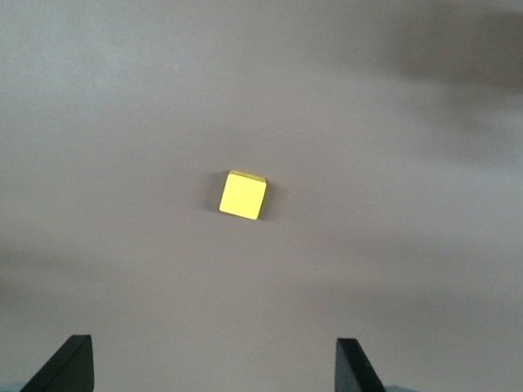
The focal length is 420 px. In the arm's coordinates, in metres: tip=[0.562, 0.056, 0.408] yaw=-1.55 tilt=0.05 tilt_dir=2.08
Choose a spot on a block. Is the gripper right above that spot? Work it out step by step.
Block: at (243, 194)
Going straight down, the gripper lands at: (246, 205)
Error right in the picture: about -0.005 m
Error up in the picture: about 0.014 m
Picture right, in the arm's axes = (cos(yaw), sin(yaw)) = (cos(-1.55), sin(-1.55)) = (0.021, -1.000)
Picture up, in the arm's axes = (-sin(yaw), cos(yaw)) = (1.000, 0.021)
Move = error right * picture right + error up * picture up = -0.005 * (0.021, -1.000) + 0.014 * (1.000, 0.021) = (0.014, 0.005) m
New position = tip + move = (0.562, 0.056) + (0.014, 0.005) = (0.576, 0.061) m
Length of the move = sqrt(0.014^2 + 0.005^2) = 0.015 m
Lined up (within 0.02 m)? 0.015 < 0.02, so yes
